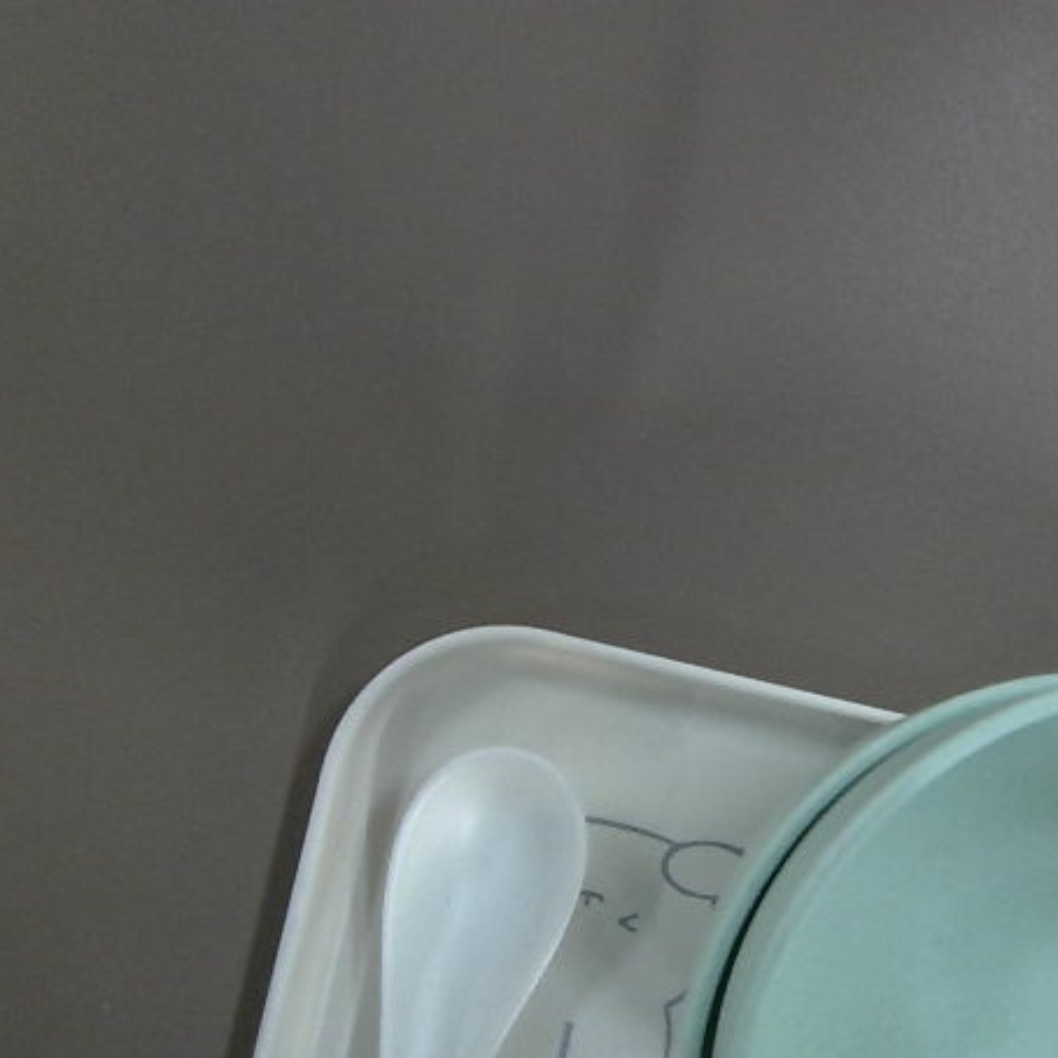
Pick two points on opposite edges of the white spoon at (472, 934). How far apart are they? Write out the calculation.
Physical size: about 3.4 cm
Opposite edges: (382, 930), (561, 938)
Apparent size = sqrt((561 - 382)^2 + (938 - 930)^2) = 179 px
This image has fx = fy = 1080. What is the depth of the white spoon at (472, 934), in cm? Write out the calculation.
Distance = focal length * physical size / apparent size = 1080 * 3.4 / 179 = 20.5 cm
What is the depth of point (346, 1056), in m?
0.216
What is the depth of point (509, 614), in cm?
22.0
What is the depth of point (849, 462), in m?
0.227
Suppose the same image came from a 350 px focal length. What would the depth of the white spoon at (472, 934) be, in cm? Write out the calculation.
Distance = focal length * physical size / apparent size = 350 * 3.4 / 179 = 6.6 cm
